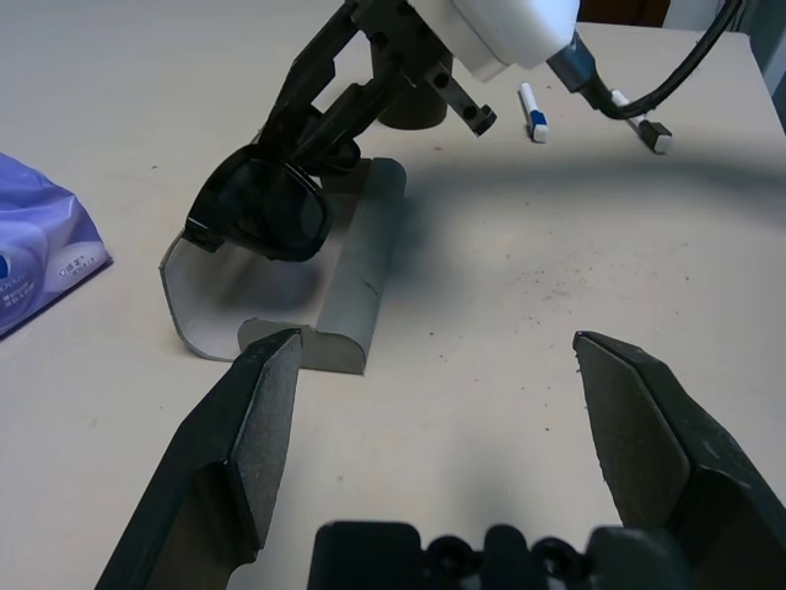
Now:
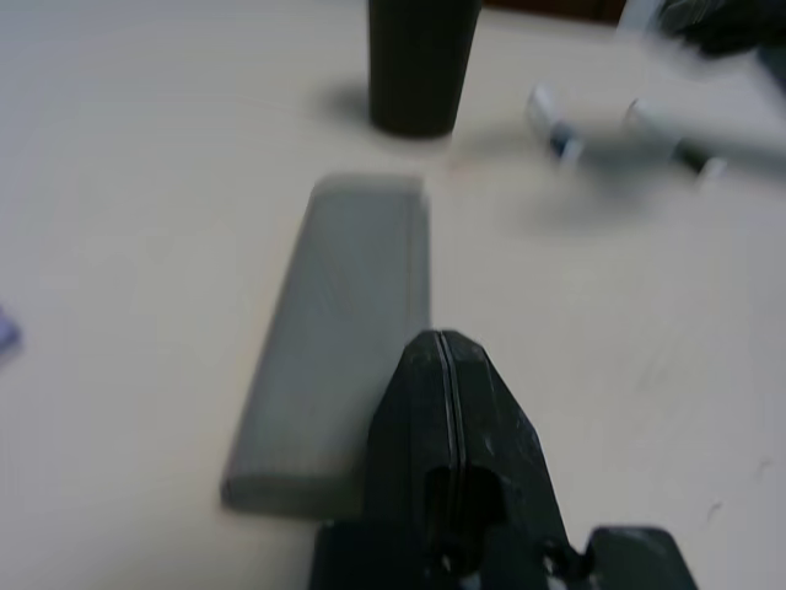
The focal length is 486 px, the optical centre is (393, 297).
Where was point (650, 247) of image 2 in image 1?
[586, 205]
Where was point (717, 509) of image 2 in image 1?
[577, 372]
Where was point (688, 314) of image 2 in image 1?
[601, 252]
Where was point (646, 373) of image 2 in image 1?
[553, 290]
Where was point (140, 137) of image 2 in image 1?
[194, 131]
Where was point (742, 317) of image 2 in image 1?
[646, 255]
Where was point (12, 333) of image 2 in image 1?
[106, 260]
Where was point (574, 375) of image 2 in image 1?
[495, 290]
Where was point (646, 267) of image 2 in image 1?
[578, 219]
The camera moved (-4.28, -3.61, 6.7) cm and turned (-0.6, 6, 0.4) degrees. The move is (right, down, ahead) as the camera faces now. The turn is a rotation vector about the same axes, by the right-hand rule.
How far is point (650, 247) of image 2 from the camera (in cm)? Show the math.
Same point in image 1: (586, 205)
Lens distortion: small
With the camera's turn undone = (586, 205) rotated by (0.6, -6, -0.4) degrees = (529, 202)
Parallax in x = 529 - 650 = -121 px
Pixels from centre = 529 - 393 = 136 px
Depth = (focal length * move right - pixels from centre * move ahead) / parallax = (486 * (-4.28) - 136 * 6.7) / (-121) = (-2080.08 - 911.2) / (-121) = -2991.28 / (-121) = 24.7 cm
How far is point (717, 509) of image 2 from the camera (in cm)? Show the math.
Same point in image 1: (577, 372)
Lens distortion: small
With the camera's turn undone = (577, 372) rotated by (0.6, -6, -0.4) degrees = (521, 363)
Parallax in x = 521 - 717 = -196 px
Pixels from centre = 521 - 393 = 128 px
Depth = (focal length * move right - pixels from centre * move ahead) / parallax = (486 * (-4.28) - 128 * 6.7) / (-196) = (-2080.08 - 857.6) / (-196) = -2937.68 / (-196) = 15.0 cm
